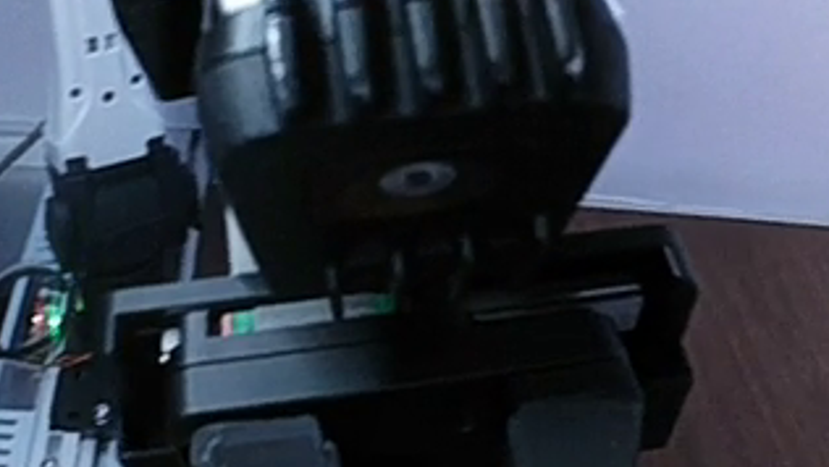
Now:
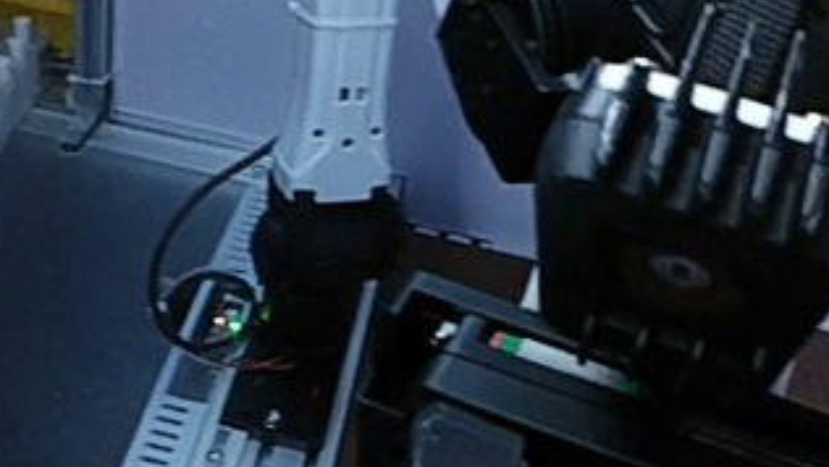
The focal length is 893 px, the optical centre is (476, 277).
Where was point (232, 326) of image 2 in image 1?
[51, 322]
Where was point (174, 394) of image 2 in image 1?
[0, 407]
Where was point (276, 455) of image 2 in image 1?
[113, 451]
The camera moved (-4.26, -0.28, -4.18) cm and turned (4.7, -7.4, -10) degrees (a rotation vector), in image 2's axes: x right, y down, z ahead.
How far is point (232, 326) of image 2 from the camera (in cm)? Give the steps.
In image 1: (51, 322)
Lens distortion: too large to triangulate
Depth ≈ 62.2 cm
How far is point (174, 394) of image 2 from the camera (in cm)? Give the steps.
In image 1: (0, 407)
Lens distortion: too large to triangulate
Depth ≈ 56.4 cm
